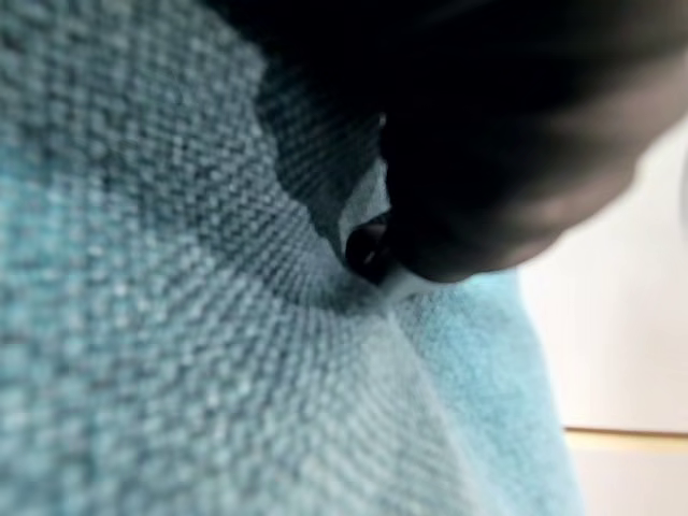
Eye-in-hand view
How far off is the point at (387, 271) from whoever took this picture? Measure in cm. Roughly 8.6 cm
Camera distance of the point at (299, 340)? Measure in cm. Roughly 6.2 cm
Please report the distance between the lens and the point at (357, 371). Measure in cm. Roughly 6.9 cm
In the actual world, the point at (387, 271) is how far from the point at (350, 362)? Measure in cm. Roughly 2.8 cm
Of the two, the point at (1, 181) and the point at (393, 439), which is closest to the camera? The point at (1, 181)
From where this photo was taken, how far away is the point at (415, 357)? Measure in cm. Roughly 9.3 cm
